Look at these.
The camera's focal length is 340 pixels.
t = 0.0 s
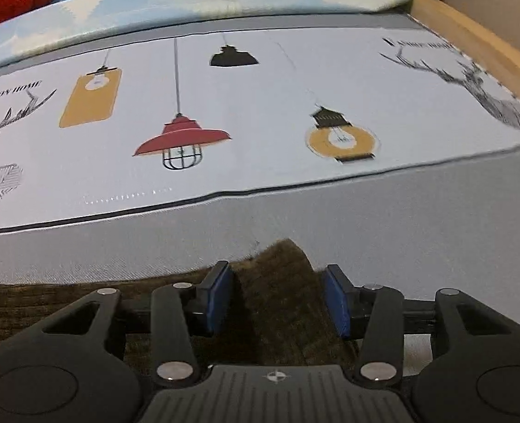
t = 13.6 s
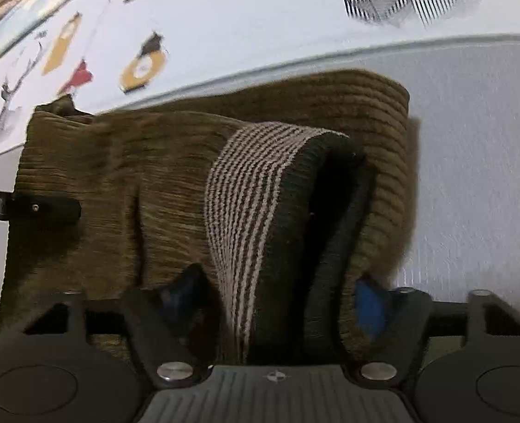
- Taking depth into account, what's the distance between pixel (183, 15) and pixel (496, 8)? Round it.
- 12 inches.
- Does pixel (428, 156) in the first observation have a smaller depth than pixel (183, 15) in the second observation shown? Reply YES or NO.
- YES.
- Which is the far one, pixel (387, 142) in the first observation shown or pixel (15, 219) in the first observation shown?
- Pixel (387, 142) in the first observation shown.
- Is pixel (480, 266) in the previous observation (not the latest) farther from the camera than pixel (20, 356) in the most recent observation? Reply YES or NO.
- YES.
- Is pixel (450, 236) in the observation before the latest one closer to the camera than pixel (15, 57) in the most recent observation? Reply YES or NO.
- YES.
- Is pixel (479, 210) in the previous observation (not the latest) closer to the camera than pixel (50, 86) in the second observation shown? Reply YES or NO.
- YES.
